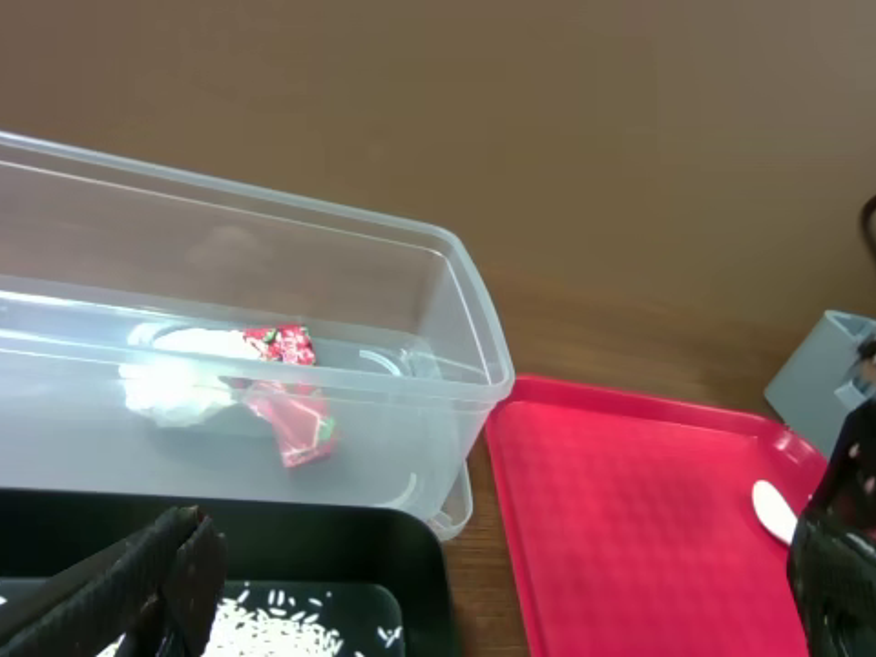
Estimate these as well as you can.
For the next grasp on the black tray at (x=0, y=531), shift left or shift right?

Left.

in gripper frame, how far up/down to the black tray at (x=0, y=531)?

9.1 cm down.

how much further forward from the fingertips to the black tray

9.1 cm.

